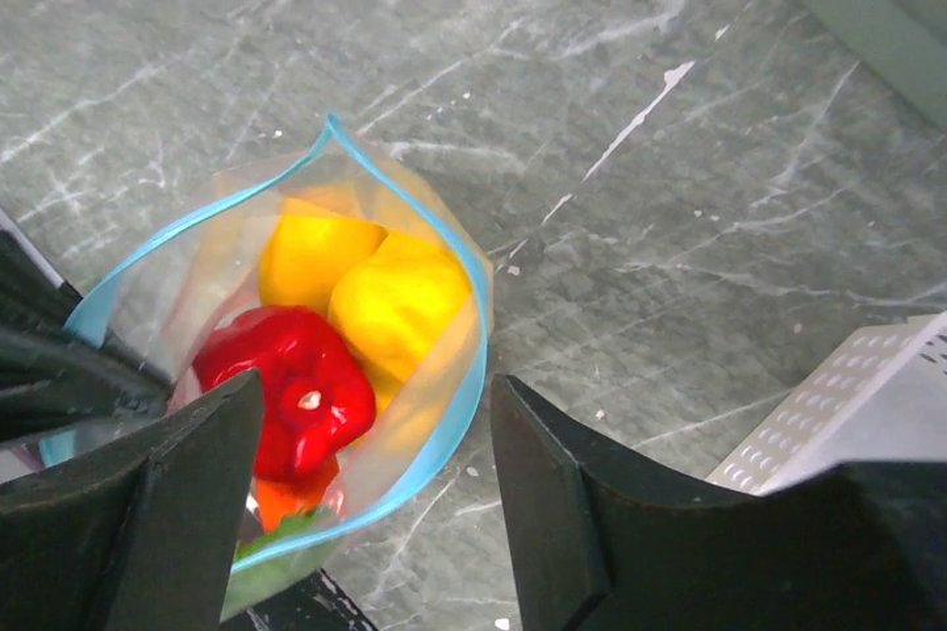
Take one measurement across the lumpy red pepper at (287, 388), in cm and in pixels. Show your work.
Physical span ≈ 7.8 cm
Opposite edges: (242, 313), (330, 459)
Apparent span = √((330 − 242)² + (459 − 313)²) = 170 px
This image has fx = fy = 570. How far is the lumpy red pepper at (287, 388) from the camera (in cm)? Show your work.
Depth = focal length × physical span / apparent span = 570 × 7.8 / 170 = 26.2 cm
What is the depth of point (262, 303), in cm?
28.0
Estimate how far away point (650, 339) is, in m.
0.372
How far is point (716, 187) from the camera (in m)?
0.363
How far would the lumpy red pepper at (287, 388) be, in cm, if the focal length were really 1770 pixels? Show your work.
Depth = focal length × physical span / apparent span = 1770 × 7.8 / 170 = 81.2 cm
